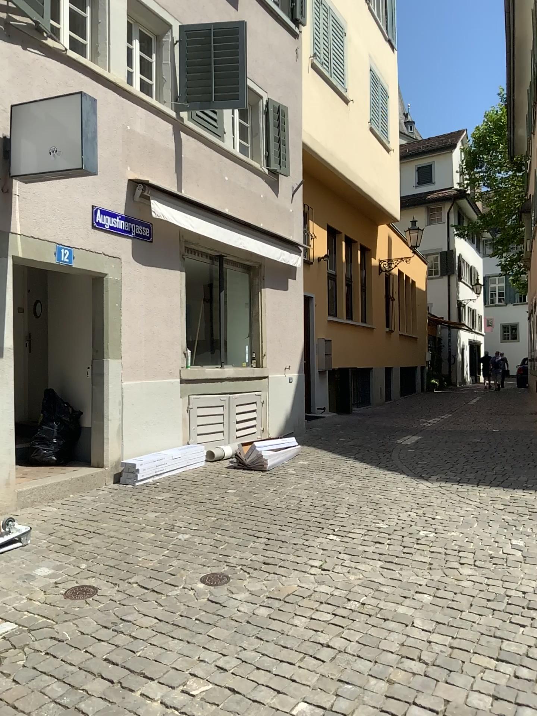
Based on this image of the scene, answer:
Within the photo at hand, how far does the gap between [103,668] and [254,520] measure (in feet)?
7.21

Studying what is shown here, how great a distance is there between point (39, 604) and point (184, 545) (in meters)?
1.16

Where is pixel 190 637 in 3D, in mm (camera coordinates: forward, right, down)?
(2863, -381, 1352)

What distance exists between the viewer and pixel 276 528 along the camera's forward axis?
14.7 ft

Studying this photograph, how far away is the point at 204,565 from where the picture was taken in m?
3.79

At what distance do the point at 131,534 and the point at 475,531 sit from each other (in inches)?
102

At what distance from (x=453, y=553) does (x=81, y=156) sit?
3993 mm

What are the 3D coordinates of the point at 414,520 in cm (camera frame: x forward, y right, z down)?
(476, 115, 131)

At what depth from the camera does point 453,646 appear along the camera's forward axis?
284 centimetres

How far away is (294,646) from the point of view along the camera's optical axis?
281 centimetres

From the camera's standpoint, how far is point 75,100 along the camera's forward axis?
4617 mm

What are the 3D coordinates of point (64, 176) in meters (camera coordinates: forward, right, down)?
(4.60, -1.58, -1.39)

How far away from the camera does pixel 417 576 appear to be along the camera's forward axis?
3.68 metres

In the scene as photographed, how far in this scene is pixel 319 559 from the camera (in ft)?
12.8

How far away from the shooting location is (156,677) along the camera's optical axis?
8.28 ft

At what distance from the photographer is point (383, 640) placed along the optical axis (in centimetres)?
288
